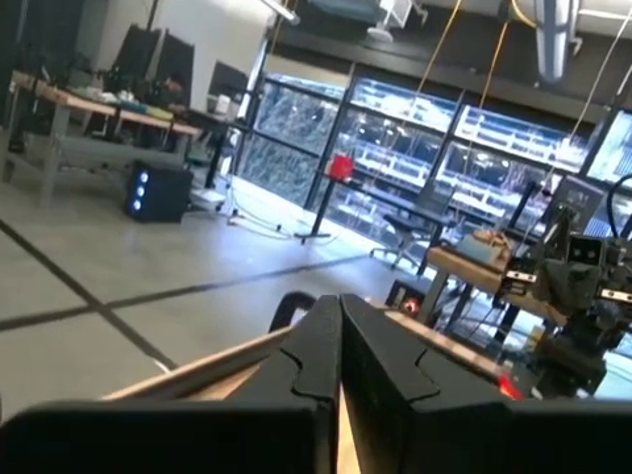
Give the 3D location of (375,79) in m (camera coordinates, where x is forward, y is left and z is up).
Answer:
(5.027, -0.697, 1.845)

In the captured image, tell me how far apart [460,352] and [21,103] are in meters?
3.761

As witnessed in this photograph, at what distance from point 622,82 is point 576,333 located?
14.969ft

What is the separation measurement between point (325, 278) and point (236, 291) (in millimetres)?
1093

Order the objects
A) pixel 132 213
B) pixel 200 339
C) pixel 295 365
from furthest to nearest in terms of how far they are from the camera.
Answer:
1. pixel 132 213
2. pixel 200 339
3. pixel 295 365

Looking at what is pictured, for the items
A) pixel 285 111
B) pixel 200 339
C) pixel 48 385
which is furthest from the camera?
pixel 285 111

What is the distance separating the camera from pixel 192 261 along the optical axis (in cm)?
314.6

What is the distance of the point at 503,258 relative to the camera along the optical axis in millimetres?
2384

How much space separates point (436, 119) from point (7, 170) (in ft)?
13.641

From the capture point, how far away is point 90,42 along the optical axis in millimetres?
4679

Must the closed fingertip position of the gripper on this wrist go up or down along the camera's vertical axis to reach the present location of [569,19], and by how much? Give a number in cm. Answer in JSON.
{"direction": "up", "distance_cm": 152.9}

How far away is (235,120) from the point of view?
436.4cm

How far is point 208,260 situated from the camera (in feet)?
10.750

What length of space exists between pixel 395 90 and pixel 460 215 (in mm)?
1615

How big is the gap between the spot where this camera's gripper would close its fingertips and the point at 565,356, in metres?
0.690

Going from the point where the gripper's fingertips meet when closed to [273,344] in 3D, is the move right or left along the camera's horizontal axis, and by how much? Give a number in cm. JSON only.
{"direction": "left", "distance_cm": 7.1}

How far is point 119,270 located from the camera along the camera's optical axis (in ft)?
8.547

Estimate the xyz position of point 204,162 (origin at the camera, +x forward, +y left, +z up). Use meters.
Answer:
(5.144, 1.354, 0.902)

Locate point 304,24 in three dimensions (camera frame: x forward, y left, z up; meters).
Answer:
(5.385, 0.146, 2.686)

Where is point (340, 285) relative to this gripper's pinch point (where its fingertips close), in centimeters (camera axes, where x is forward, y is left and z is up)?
(367.8, -20.5, -40.5)

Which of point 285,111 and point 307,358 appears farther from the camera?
point 285,111

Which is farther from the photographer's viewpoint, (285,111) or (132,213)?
(285,111)

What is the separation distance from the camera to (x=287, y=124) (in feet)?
17.888

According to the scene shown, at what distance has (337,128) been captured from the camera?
5.158 meters

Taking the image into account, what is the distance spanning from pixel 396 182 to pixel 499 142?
3.709ft

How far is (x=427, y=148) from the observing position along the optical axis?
15.619ft

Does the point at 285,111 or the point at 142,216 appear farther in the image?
the point at 285,111
